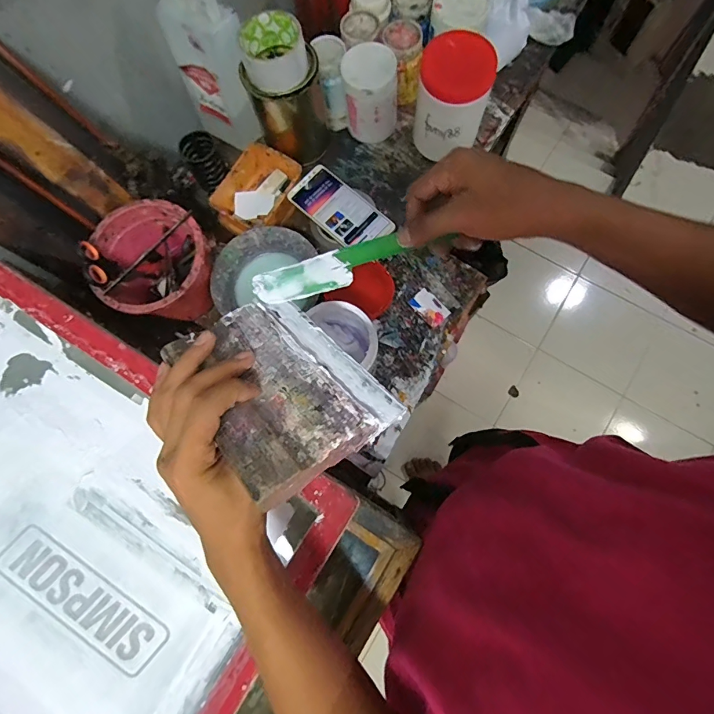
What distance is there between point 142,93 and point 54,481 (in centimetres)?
62.2

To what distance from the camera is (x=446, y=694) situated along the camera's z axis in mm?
223

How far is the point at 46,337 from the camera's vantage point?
19.01 inches

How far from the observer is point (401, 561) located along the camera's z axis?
0.43 m

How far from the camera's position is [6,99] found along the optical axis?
49.2 cm

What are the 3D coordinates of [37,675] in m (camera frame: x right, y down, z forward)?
(-0.315, 0.314, 0.412)

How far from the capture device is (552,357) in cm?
138.8

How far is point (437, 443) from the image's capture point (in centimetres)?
133.2

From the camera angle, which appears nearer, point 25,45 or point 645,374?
point 25,45

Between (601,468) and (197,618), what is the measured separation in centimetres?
41.0

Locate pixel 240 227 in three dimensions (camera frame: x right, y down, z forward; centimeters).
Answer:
(-18.1, -20.2, 65.2)

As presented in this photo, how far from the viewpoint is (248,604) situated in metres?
0.30

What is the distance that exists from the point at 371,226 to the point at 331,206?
0.223ft

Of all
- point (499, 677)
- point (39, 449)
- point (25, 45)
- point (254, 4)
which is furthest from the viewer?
point (254, 4)

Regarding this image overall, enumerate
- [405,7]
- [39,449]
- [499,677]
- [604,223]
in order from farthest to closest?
[405,7] > [39,449] > [604,223] > [499,677]

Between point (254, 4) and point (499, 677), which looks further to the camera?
point (254, 4)

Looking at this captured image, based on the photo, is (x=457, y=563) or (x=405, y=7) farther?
(x=405, y=7)

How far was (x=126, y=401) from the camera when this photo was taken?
468 millimetres

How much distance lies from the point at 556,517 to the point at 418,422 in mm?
1095

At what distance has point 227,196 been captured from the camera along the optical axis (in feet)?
2.19

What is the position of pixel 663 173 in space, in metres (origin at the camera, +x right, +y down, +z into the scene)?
(1.086, -0.649, 1.477)

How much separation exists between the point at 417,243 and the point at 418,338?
0.908ft

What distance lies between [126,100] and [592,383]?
1425 millimetres
